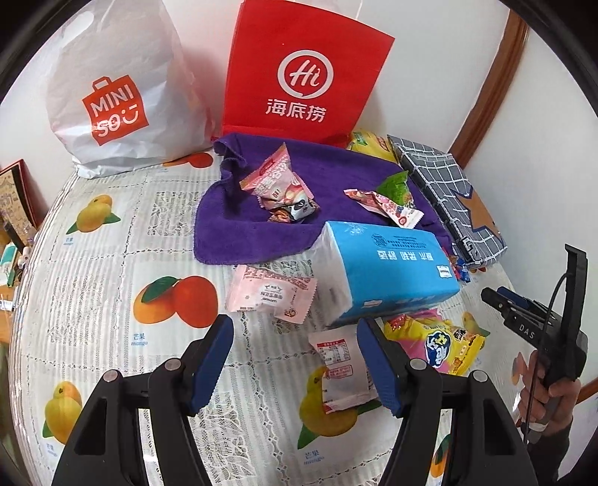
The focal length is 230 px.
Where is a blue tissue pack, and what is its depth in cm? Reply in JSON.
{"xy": [389, 269], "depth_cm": 19.3}
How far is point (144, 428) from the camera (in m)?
0.11
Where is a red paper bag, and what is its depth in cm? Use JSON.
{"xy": [303, 75], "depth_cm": 25.9}
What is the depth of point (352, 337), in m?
0.18
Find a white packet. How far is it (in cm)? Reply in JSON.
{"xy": [342, 370], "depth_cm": 16.8}
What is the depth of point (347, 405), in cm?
16.4
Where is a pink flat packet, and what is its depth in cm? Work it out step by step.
Pixel: (269, 292)
Opposite edges: (230, 287), (312, 302)
Apparent size = √((312 - 230)² + (302 - 287)²) = 83 px
Real size ≈ 7.6 cm
Depth = focal length × real size / apparent size = 230 × 7.6 / 83 = 21.1 cm
